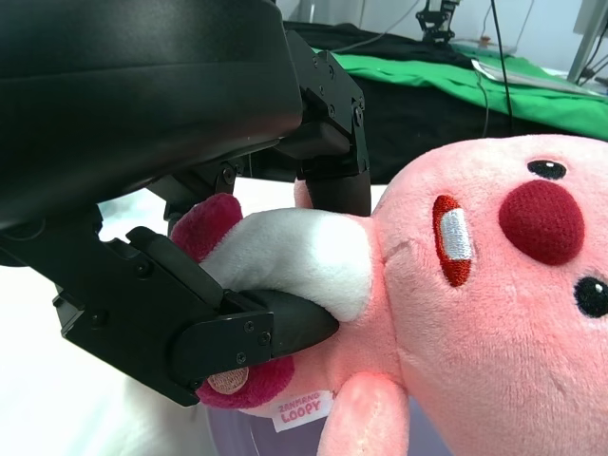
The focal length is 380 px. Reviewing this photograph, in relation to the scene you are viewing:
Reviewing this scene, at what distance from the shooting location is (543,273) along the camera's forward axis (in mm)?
93

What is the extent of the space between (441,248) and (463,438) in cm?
5.3

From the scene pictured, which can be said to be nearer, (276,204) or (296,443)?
(296,443)

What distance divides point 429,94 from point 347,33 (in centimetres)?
44.9

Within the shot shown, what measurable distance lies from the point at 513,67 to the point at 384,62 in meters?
0.503

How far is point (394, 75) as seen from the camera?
2.572ft

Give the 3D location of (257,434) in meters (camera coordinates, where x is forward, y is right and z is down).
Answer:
(0.201, -0.028, 0.111)

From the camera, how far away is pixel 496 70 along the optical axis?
0.947m

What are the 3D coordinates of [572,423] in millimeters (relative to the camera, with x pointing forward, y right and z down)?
(84, 59, 44)

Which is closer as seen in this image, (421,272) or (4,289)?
(421,272)

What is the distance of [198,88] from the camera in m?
0.064

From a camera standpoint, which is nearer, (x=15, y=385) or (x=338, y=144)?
(x=338, y=144)

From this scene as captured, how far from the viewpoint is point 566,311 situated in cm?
8.8

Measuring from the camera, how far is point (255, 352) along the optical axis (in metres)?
0.099

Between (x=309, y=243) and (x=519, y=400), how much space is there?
67 mm

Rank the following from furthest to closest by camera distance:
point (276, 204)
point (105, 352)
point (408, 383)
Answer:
point (276, 204) → point (408, 383) → point (105, 352)

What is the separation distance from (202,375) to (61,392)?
16.9cm

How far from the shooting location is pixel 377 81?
783 millimetres

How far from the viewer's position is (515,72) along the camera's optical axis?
1.017 meters

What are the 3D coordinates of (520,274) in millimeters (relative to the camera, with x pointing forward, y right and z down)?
(94, 53, 12)

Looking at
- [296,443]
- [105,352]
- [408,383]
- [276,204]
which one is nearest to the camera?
[105,352]

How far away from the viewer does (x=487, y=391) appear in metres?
0.093

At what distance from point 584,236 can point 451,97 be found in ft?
2.441
